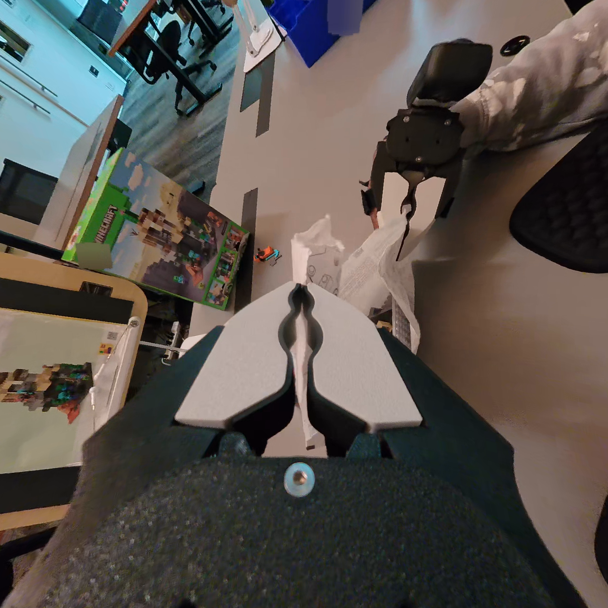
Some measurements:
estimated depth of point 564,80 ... 11 in
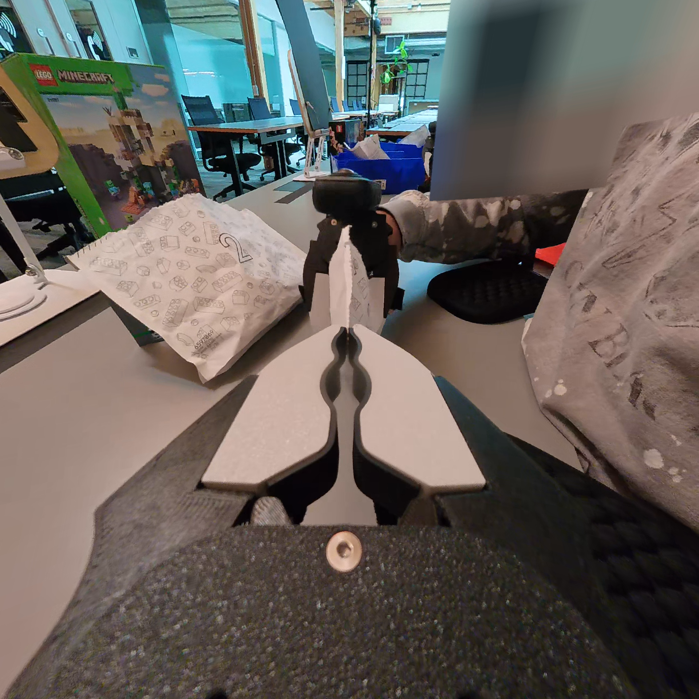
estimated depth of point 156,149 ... 20 in
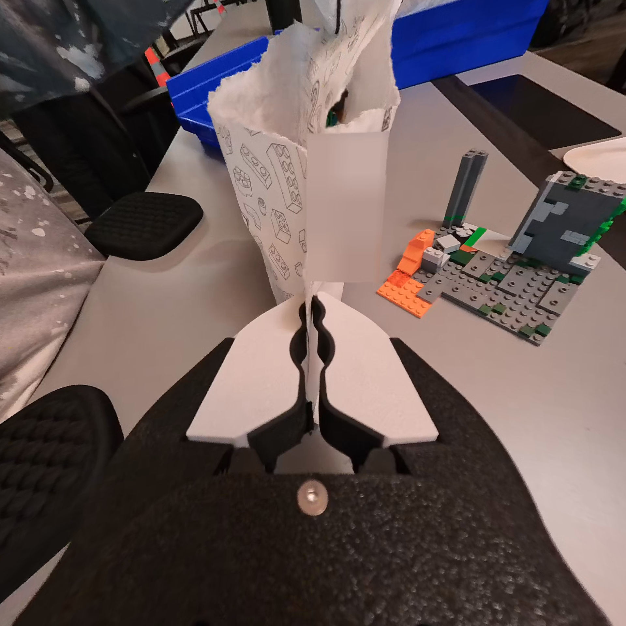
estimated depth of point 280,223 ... 5 in
